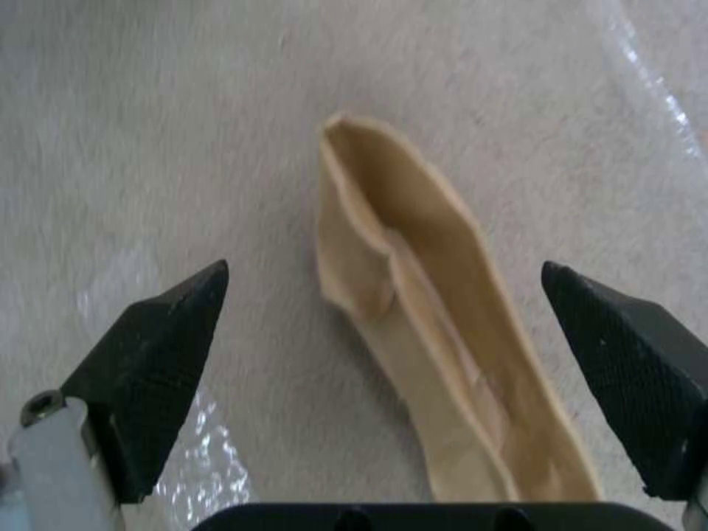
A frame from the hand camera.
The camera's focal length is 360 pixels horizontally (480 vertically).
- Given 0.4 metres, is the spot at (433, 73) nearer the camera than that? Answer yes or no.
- Yes.
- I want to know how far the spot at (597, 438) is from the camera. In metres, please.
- About 0.227 metres.
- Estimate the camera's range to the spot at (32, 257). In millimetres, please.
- About 193 millimetres.
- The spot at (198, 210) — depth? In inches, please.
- About 8.2 inches.
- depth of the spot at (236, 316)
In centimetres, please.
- About 20.8 centimetres.
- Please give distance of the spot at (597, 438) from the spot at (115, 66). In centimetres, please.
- About 34.3 centimetres.
